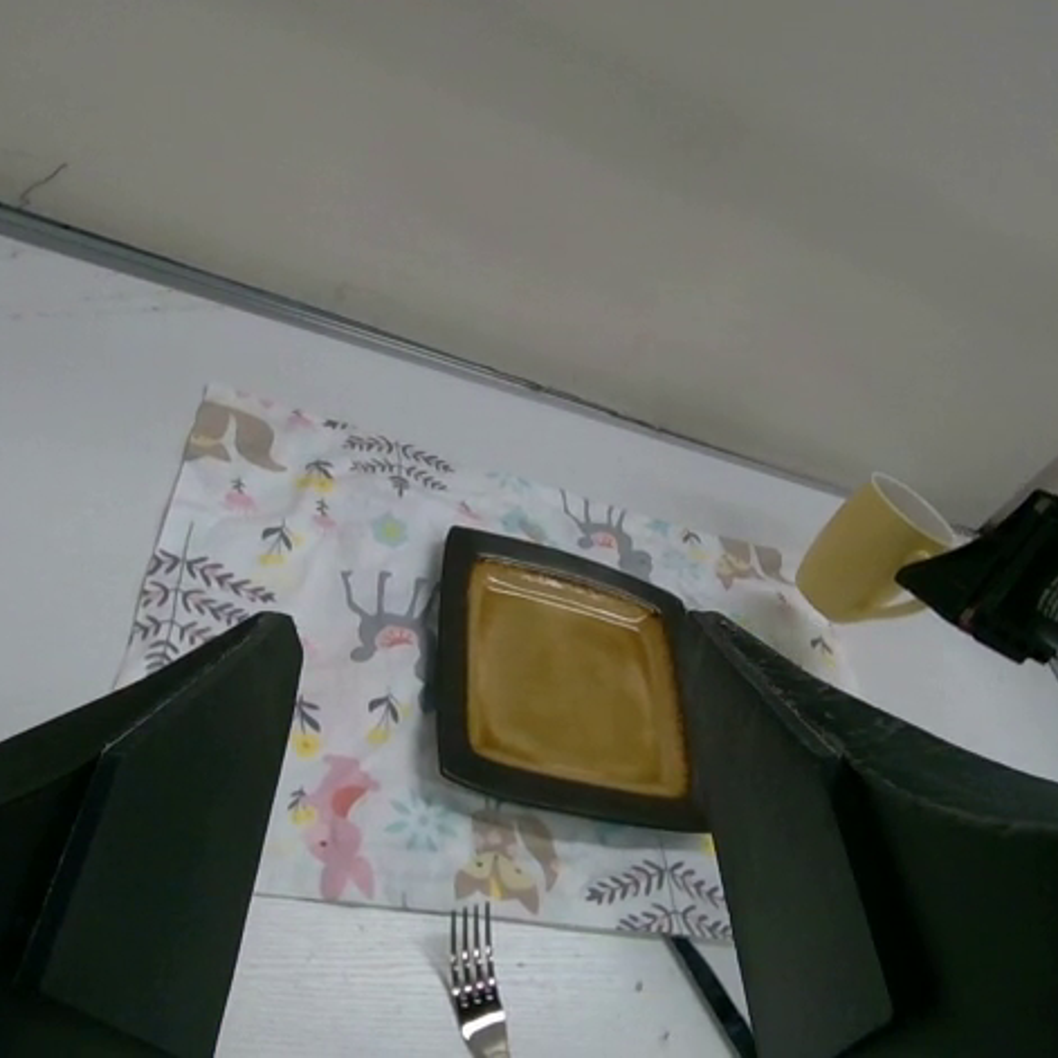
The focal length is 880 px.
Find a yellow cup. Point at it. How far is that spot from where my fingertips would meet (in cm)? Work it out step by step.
Where the fingertips would meet: pixel (483, 627), depth ≈ 14.9 cm
Yellow cup: pixel (883, 529), depth ≈ 62.7 cm
Ahead = object depth − fingertip depth = 62.7 − 14.9 = 47.8 cm
Right of the fingertips ≈ 26.8 cm
Down from the fingertips ≈ -1.8 cm
Distance = √(ahead² + right² + down²) = √(47.8² + 26.8² + (-1.8)²) = 54.8 cm
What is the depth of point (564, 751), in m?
0.543
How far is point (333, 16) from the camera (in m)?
0.589
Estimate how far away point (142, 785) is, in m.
0.090
